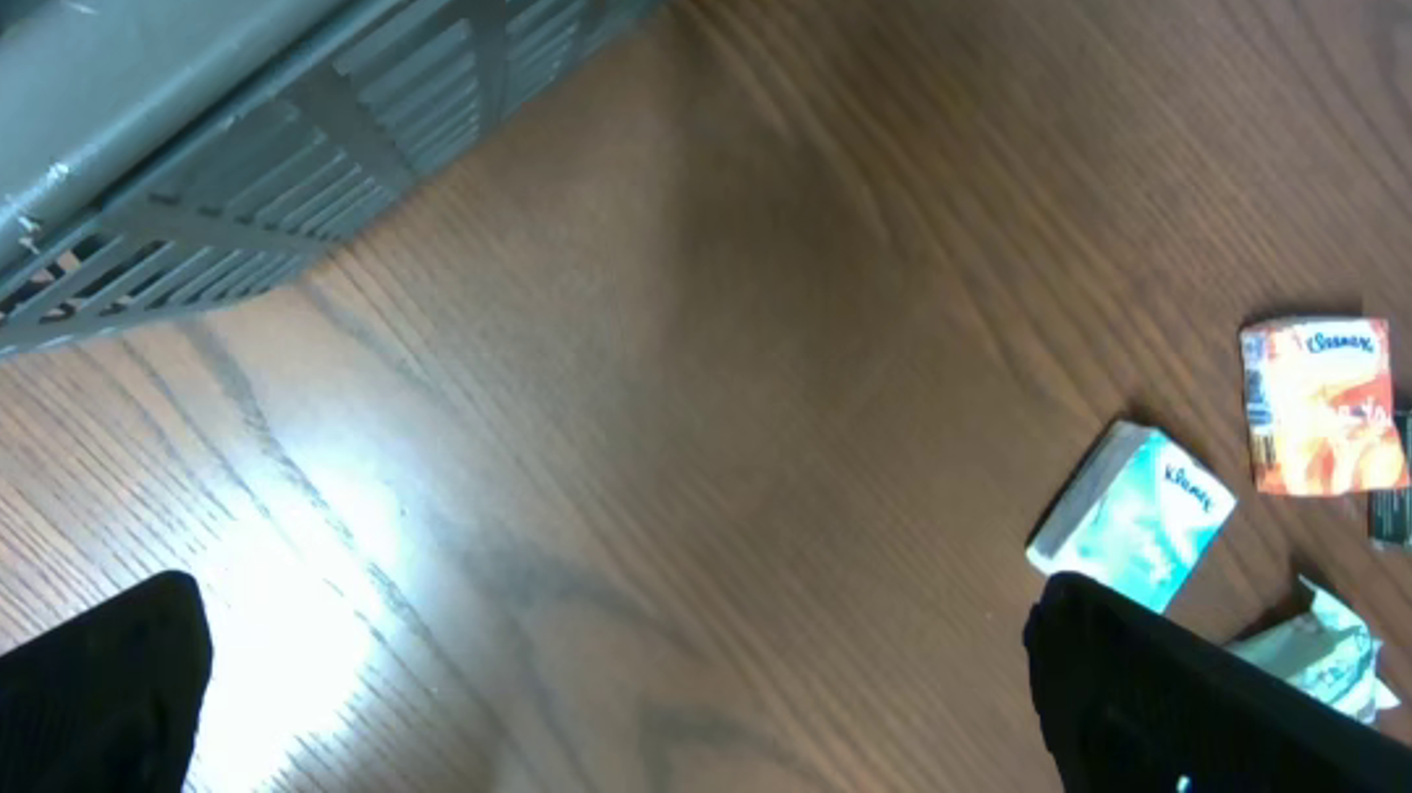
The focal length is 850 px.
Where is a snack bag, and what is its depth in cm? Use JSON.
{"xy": [1319, 359], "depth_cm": 35.3}
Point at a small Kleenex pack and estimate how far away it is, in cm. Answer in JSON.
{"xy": [1143, 506], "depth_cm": 34.7}
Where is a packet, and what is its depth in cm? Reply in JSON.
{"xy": [1319, 650], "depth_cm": 35.6}
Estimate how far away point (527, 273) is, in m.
0.356
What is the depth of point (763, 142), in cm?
36.6
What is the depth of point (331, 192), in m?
0.228
